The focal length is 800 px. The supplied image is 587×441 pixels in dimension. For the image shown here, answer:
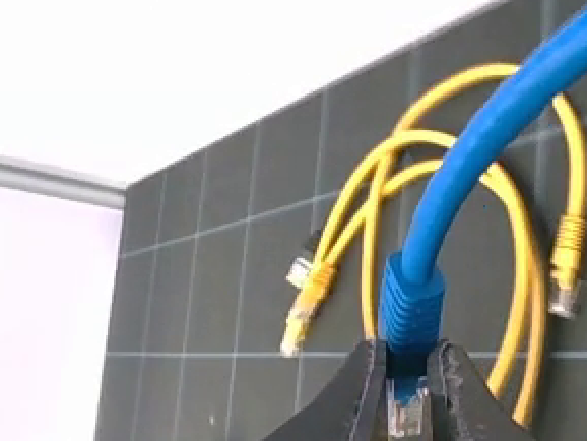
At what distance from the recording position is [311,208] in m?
0.567

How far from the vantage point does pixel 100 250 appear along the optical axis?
0.974 metres

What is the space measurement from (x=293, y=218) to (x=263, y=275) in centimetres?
5.5

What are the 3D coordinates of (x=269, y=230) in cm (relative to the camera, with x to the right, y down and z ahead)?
(-1.7, 0.8, 61.9)

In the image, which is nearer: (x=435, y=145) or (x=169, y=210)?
(x=435, y=145)

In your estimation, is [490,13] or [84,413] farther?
[84,413]

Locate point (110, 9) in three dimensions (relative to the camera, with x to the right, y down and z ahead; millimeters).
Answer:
(-115, -135, 543)

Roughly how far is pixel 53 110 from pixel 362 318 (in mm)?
404

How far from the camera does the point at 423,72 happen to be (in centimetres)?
48.0

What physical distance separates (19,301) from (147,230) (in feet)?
0.588

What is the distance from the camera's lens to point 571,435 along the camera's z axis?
1.074 feet

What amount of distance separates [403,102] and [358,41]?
0.209ft

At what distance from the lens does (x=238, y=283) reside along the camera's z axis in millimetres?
649

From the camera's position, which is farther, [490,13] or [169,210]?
[169,210]

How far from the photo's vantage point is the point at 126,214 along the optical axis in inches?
36.96

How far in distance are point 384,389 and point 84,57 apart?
0.550 meters

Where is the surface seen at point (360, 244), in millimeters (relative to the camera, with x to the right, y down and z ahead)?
(43, 16, 503)

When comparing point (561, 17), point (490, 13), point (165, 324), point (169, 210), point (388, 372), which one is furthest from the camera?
point (169, 210)

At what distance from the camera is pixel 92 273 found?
0.967 m

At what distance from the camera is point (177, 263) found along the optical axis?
773 millimetres

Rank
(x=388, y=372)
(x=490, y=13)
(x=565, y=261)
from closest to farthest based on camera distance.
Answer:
(x=388, y=372) < (x=565, y=261) < (x=490, y=13)

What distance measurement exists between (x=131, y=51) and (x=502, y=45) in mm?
295

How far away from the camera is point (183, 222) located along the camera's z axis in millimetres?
776
